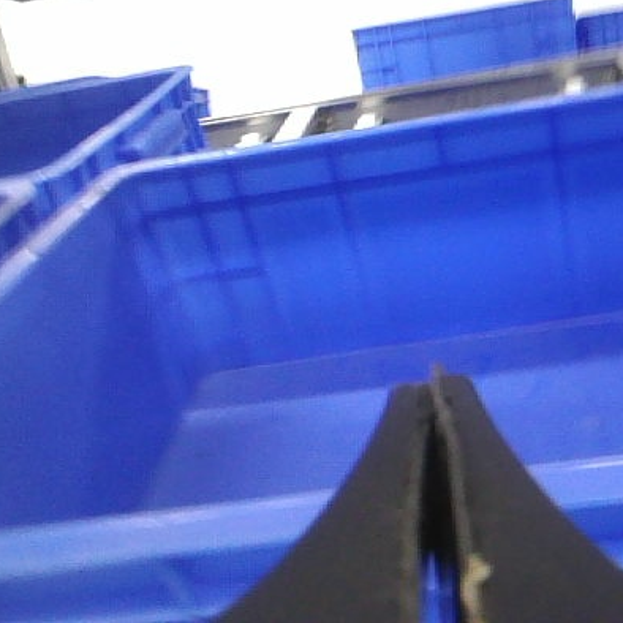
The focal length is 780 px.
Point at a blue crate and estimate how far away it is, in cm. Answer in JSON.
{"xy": [487, 38], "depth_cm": 150.3}
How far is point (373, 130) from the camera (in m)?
0.483
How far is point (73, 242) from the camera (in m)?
0.433
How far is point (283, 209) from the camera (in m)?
0.504
